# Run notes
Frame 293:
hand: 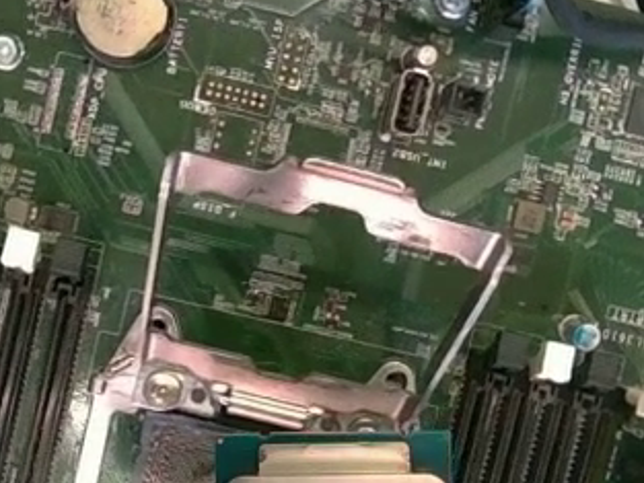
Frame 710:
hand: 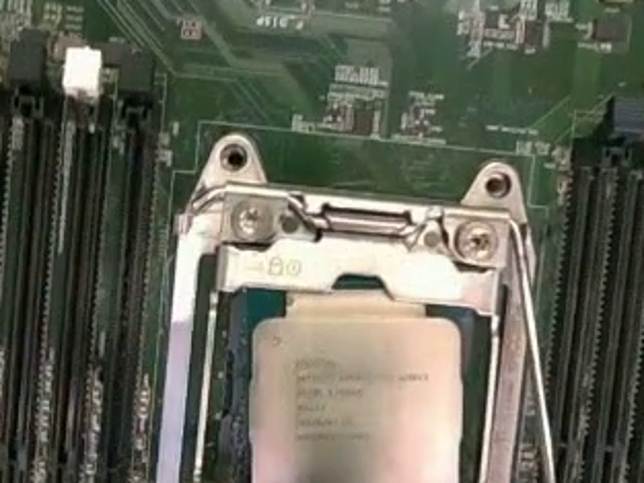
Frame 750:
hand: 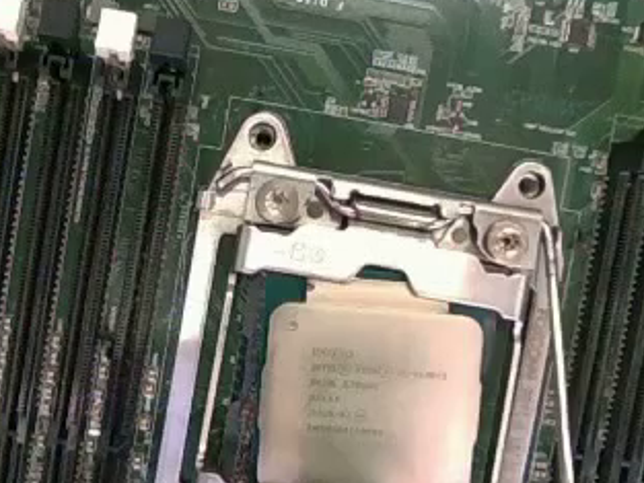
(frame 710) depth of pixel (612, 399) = 17.7 cm
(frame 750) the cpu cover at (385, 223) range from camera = 16.2 cm
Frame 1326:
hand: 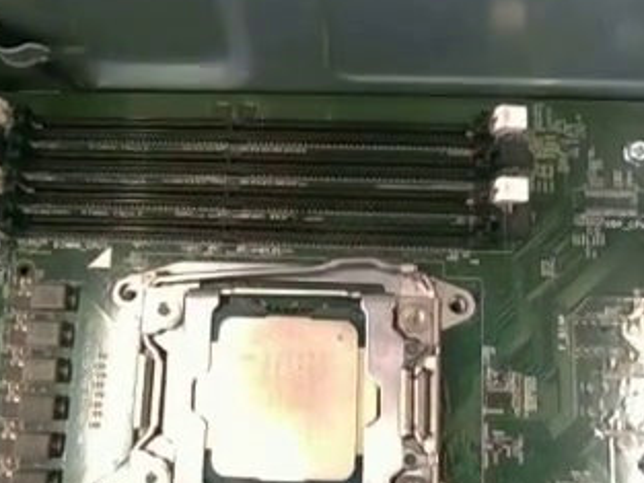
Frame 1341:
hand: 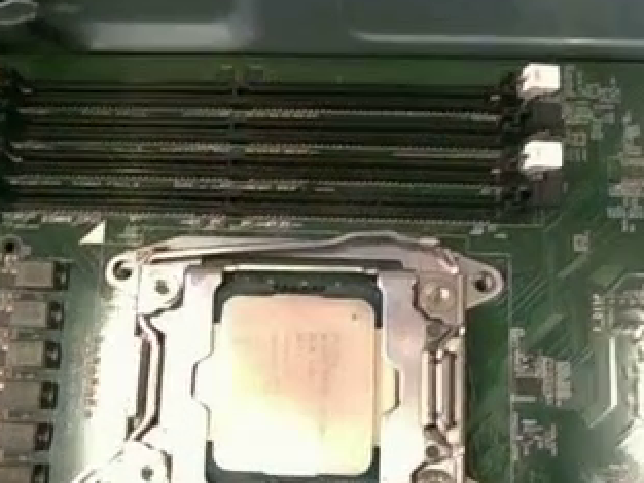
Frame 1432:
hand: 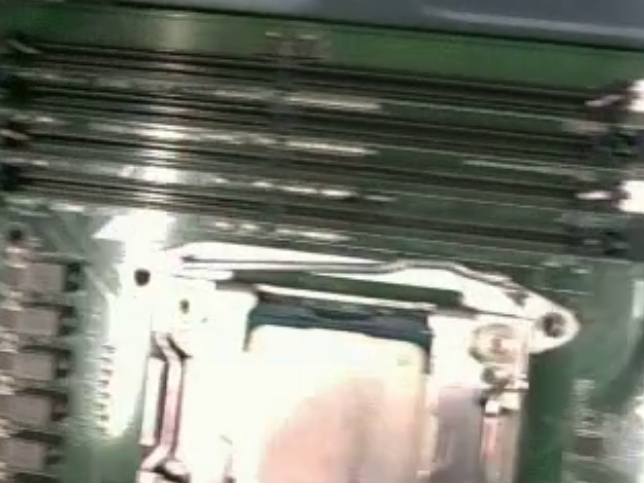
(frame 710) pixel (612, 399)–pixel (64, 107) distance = 12.9 cm
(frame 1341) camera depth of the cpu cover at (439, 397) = 20.0 cm
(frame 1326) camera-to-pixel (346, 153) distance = 24.1 cm
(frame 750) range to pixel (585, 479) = 17.2 cm
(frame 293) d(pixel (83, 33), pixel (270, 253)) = 6.3 cm
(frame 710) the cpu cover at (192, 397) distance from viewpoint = 17.0 cm
